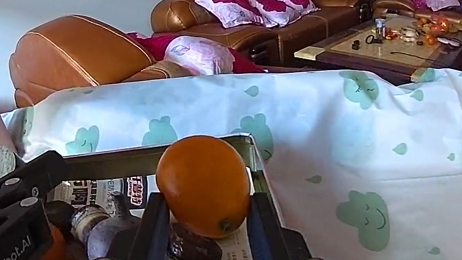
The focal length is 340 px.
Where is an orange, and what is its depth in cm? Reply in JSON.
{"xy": [202, 179], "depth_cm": 11.2}
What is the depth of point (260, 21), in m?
2.435
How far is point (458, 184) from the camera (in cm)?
23.0
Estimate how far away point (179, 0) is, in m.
2.552
